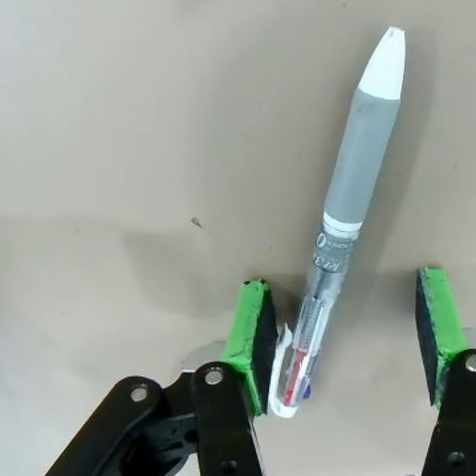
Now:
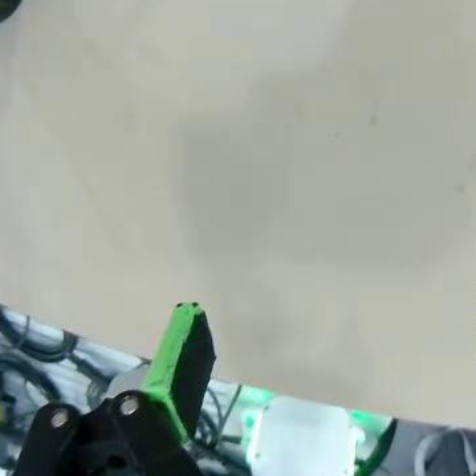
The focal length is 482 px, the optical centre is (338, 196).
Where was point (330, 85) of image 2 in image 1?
out of view
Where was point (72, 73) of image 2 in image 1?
hidden
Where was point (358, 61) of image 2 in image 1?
out of view
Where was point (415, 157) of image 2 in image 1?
out of view
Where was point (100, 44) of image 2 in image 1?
hidden
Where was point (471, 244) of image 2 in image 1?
out of view
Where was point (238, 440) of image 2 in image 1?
out of view
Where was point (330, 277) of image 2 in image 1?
out of view
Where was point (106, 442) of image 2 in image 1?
on the gripper
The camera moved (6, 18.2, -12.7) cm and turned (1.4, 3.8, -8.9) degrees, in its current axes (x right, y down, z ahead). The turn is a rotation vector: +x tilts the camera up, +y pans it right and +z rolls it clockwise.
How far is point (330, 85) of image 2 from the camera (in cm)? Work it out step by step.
Same point in image 1: out of view, so can't triangulate
Depth ≈ 30.9 cm
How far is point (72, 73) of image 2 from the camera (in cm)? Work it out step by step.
Same point in image 1: hidden, so can't triangulate
Depth ≈ 30.8 cm
